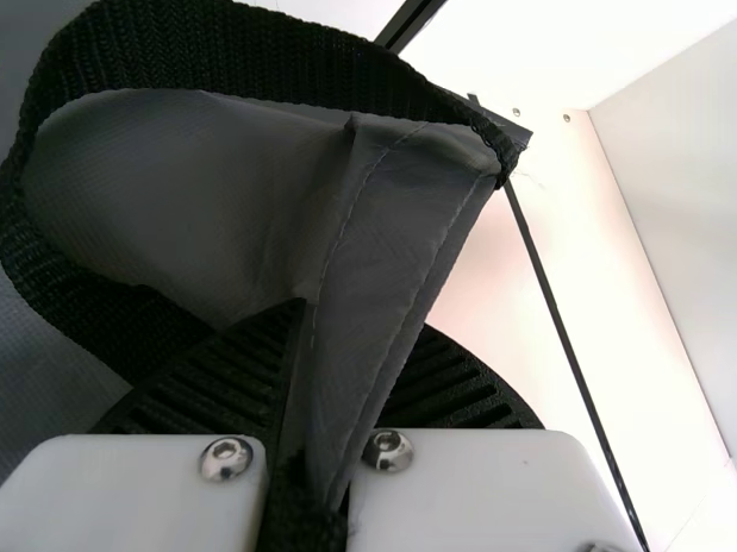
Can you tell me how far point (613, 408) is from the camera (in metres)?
0.57

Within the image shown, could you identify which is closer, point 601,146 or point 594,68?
point 594,68

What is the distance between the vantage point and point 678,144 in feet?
2.30

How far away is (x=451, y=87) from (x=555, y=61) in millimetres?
140

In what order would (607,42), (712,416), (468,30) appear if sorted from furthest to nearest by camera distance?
(712,416) > (607,42) > (468,30)

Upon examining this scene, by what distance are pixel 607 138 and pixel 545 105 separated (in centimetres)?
15.5

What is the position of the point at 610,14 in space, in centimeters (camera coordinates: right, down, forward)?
(27.1, -29.3, 51.3)

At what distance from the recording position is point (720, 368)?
71.0 centimetres

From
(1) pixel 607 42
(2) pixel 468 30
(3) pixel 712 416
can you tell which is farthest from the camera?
(3) pixel 712 416

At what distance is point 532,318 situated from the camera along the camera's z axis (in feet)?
1.76

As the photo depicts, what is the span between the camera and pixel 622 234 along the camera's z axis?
725mm

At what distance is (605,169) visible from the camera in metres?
0.76

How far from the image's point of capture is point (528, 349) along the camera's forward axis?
514mm

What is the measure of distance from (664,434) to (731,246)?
29.3 centimetres

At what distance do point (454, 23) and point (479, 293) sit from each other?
27.0cm

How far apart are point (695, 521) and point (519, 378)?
1.151 feet

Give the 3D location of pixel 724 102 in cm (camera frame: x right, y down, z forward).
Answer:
(50.4, -24.5, 65.0)

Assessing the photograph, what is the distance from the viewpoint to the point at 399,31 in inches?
17.06

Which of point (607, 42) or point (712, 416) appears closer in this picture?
point (607, 42)

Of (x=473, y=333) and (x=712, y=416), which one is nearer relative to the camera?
(x=473, y=333)

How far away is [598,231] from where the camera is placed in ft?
2.25

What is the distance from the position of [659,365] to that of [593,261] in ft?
0.60

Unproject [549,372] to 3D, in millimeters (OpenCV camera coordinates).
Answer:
(204, 109, 523)
